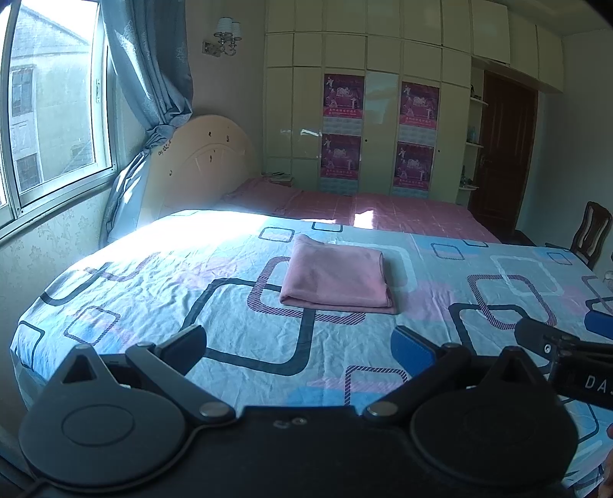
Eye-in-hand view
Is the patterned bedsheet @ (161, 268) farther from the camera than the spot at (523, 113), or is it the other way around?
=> spot at (523, 113)
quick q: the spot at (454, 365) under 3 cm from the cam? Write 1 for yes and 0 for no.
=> 0
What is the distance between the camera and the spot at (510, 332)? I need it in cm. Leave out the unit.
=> 50.4
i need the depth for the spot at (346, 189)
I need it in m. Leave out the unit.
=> 2.847
